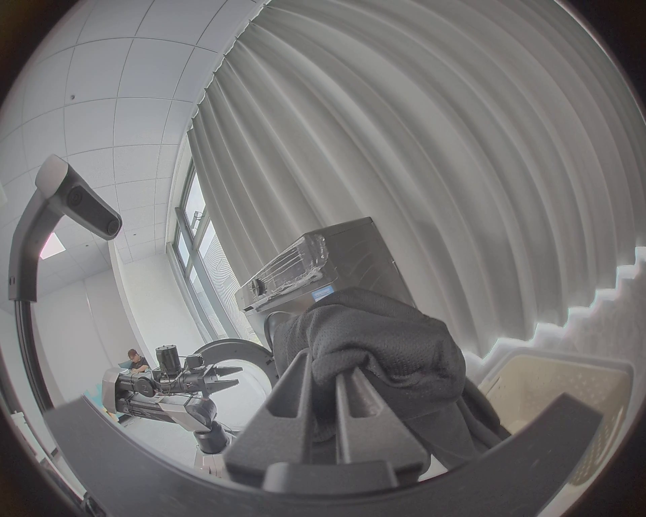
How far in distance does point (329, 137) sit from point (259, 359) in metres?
1.007

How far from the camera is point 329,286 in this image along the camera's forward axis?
15.37 inches

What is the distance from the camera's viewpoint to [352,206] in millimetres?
792

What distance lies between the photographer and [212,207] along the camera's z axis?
1.356 metres

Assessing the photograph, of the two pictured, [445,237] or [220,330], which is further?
[220,330]

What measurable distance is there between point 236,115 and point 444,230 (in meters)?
1.480

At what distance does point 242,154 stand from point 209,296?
94.36 inches

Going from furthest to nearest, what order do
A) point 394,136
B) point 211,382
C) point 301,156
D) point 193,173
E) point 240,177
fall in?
point 193,173
point 240,177
point 301,156
point 394,136
point 211,382

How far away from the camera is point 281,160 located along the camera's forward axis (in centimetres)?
97.7

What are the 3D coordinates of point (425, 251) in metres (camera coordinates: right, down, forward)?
(0.431, -0.028, 0.673)

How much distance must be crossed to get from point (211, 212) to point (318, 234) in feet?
4.678

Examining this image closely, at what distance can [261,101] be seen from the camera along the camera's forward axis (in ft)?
2.737

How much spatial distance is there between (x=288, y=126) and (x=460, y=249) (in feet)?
3.409

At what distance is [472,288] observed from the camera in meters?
0.562

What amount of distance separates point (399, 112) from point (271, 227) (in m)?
0.917

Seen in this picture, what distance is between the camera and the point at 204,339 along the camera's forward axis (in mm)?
3089

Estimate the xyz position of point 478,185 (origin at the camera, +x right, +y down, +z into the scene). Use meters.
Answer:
(0.546, -0.254, 0.460)

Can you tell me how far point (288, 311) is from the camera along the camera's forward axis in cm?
51.0

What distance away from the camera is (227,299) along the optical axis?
8.056ft

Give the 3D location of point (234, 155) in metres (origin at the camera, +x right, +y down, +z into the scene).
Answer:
(-0.652, -0.749, 1.078)

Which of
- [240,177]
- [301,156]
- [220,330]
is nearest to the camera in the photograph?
[301,156]

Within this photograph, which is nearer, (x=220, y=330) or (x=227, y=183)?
(x=227, y=183)

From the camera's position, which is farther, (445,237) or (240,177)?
(240,177)
